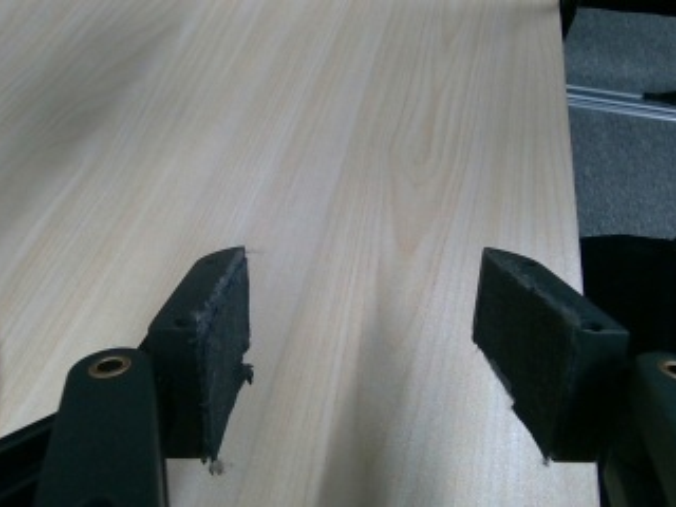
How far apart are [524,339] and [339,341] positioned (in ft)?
0.300

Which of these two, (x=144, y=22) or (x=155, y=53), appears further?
(x=144, y=22)

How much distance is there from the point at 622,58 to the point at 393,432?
63.88 inches

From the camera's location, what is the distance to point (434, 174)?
216 millimetres

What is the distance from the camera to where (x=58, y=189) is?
0.210 metres

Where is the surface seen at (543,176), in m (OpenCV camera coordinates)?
(0.096, -0.036, 0.216)

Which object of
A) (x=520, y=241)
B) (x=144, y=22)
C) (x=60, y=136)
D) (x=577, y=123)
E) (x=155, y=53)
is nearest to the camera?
(x=520, y=241)

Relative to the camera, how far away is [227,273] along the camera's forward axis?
0.297 ft

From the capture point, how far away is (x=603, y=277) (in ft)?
1.053

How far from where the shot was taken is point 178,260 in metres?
0.188

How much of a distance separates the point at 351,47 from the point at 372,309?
0.574 ft

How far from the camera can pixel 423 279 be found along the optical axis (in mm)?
183

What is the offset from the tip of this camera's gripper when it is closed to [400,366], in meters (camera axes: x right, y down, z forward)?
(0.016, 0.033, 0.050)

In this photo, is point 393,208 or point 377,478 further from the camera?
point 393,208

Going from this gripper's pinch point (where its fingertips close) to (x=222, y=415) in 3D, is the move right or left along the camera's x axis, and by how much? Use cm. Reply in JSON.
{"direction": "left", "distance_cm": 2.7}

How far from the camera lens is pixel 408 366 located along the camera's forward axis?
6.43 inches

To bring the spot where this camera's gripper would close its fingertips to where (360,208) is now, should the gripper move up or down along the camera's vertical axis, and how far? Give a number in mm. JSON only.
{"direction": "up", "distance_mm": 28}

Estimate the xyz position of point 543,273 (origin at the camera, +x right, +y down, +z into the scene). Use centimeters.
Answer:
(3.9, 0.4, 8.9)

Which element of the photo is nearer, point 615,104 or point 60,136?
point 60,136

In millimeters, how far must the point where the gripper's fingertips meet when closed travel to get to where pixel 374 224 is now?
88

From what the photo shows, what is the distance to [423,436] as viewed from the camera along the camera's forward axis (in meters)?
0.150

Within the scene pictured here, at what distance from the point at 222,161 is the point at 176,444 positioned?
167 millimetres

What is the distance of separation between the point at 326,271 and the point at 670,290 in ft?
0.837

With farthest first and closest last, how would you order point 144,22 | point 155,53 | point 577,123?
1. point 577,123
2. point 144,22
3. point 155,53

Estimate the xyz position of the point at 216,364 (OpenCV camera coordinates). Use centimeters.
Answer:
(-2.1, 1.9, 7.9)

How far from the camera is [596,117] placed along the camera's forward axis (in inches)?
49.00
